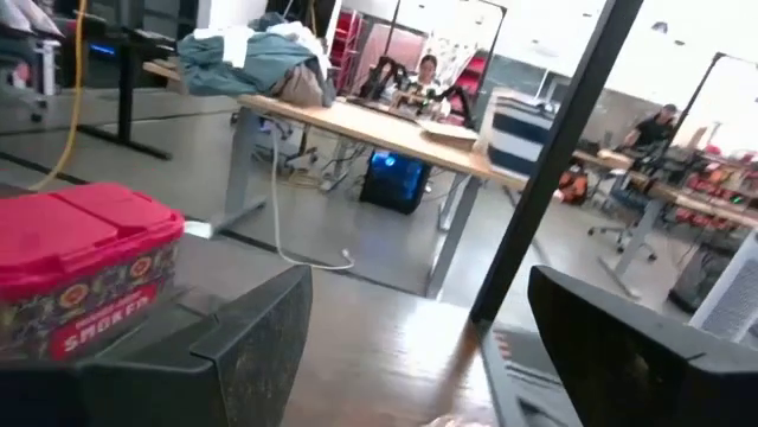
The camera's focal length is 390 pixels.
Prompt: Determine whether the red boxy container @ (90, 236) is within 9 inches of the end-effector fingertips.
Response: Yes.

